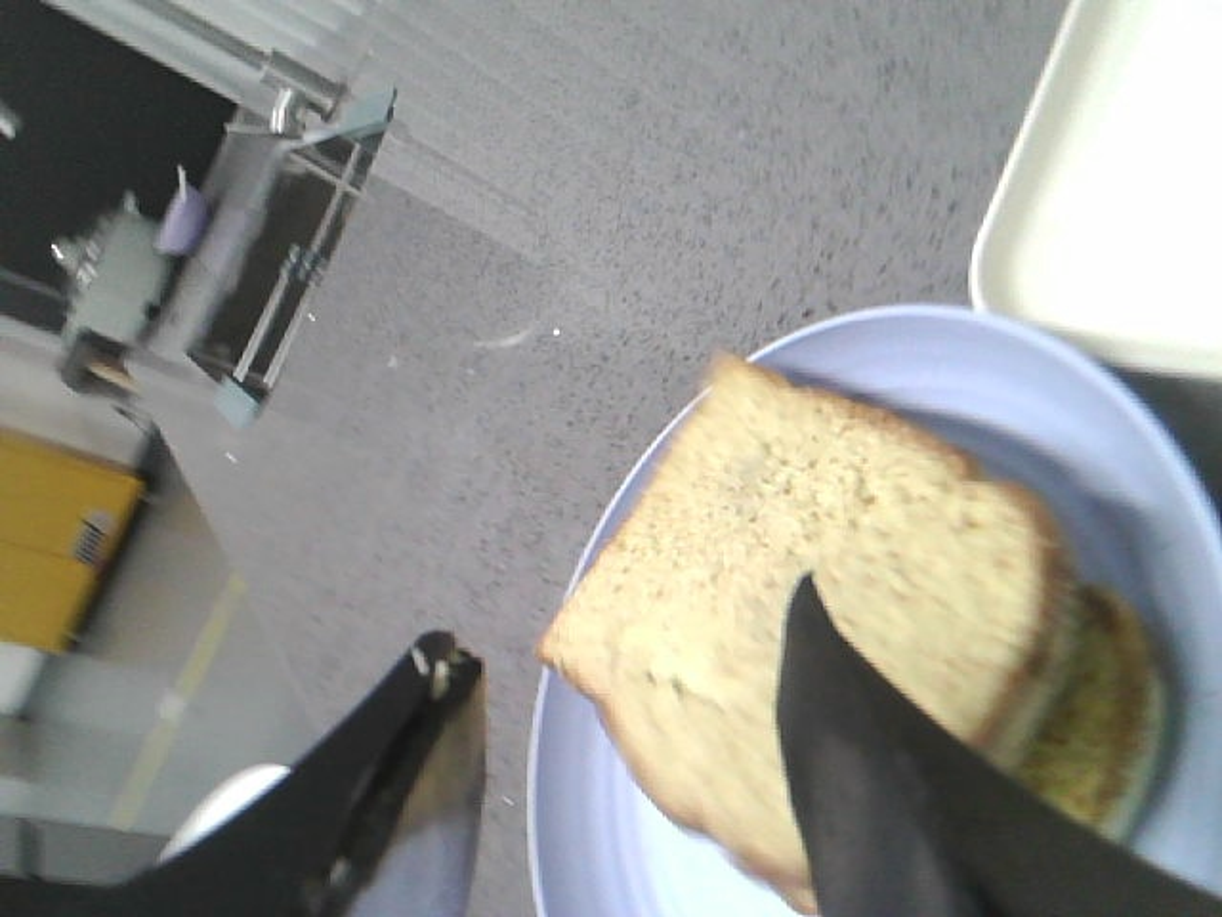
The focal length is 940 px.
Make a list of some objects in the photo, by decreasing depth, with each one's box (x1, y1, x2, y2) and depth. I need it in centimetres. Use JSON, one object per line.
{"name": "white plastic tray", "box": [970, 0, 1222, 378], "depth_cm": 25.9}
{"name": "light blue plate", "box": [529, 306, 1222, 917], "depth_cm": 24.0}

